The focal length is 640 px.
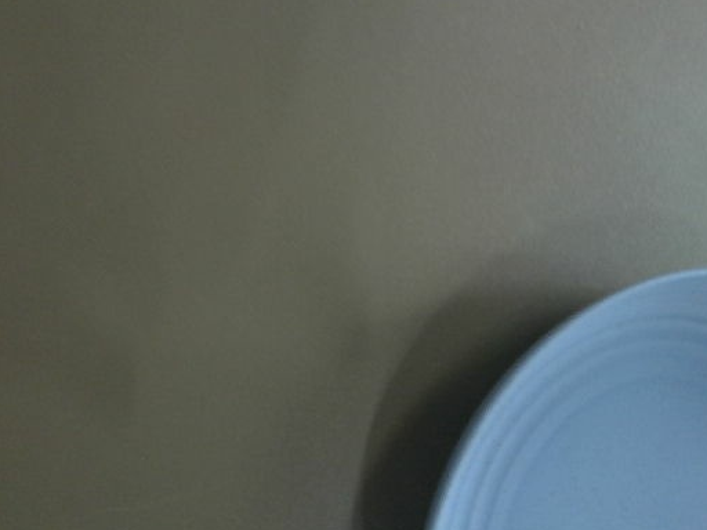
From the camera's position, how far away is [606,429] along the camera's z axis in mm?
255

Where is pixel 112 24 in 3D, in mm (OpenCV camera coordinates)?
(-72, -72, 192)

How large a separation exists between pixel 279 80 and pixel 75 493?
0.474 ft

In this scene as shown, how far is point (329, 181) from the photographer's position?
216 mm

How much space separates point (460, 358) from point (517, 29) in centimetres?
12.2

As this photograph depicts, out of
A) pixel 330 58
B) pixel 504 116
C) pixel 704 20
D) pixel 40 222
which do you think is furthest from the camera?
pixel 704 20

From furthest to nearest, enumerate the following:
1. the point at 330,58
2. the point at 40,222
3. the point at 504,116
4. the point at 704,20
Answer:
the point at 704,20 → the point at 504,116 → the point at 330,58 → the point at 40,222

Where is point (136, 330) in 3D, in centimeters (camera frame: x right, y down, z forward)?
(-6.8, 2.0, 20.2)

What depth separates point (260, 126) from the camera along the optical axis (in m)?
0.208

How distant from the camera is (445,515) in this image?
8.60 inches

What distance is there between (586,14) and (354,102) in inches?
3.92

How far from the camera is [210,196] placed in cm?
20.5

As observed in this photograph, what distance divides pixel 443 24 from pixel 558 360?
0.128m

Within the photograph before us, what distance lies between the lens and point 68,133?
192mm

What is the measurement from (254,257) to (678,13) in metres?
0.194

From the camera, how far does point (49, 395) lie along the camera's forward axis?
19.7 centimetres

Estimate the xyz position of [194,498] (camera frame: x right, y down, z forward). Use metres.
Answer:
(-0.052, 0.076, 0.212)

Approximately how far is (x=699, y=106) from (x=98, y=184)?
23.1cm

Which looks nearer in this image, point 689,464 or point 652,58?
point 652,58

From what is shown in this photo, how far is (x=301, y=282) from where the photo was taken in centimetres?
21.6

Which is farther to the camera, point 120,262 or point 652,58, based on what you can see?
point 652,58

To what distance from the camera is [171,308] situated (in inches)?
8.06
